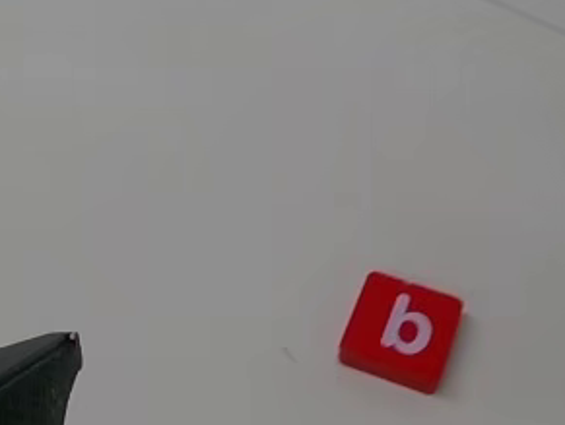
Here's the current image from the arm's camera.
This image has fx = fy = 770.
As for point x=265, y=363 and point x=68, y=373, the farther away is point x=265, y=363.
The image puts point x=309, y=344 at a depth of 0.210 meters.
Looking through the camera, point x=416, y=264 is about 0.228 meters away.
